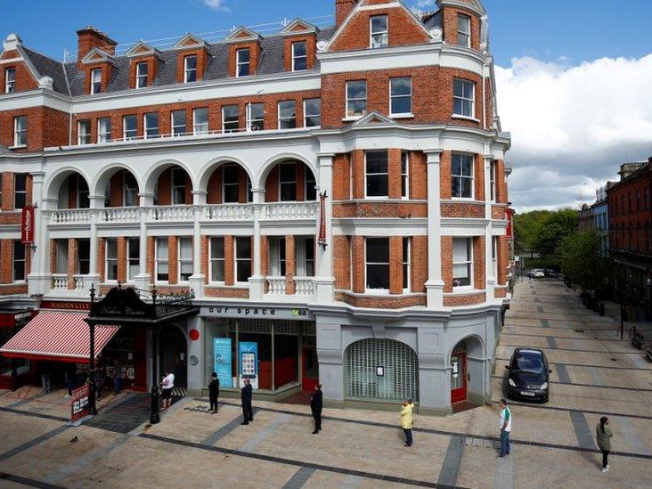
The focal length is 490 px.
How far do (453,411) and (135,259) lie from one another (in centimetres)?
1638

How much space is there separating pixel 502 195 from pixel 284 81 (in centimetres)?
1205

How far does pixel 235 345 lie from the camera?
22.5 metres

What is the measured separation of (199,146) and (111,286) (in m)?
8.22

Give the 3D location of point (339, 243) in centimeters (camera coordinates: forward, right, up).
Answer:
(2054, 58, 4)

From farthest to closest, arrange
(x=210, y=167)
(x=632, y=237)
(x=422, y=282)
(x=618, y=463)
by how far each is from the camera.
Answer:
(x=632, y=237) → (x=210, y=167) → (x=422, y=282) → (x=618, y=463)

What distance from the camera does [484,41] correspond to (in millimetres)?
22967

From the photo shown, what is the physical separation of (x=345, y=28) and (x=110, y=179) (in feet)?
47.3

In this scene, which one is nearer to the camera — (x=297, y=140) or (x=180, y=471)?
(x=180, y=471)

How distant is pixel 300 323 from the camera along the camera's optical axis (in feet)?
72.1

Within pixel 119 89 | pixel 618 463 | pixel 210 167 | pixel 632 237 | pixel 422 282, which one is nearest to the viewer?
pixel 618 463

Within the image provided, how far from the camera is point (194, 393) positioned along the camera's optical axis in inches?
872

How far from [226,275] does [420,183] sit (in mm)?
9621

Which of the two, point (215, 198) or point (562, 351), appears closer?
point (215, 198)

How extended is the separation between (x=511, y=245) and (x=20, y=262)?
37.1 metres

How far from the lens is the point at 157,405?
19.0m

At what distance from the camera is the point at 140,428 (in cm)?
1851

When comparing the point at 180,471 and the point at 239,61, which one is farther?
the point at 239,61

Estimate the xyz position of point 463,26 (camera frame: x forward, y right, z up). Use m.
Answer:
(20.91, 5.86, 9.28)

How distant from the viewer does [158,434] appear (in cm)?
1794

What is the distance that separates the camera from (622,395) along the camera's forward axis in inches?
830

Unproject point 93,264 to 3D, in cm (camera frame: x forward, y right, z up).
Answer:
(2457, -1147, -97)

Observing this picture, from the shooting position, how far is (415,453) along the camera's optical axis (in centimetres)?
1573
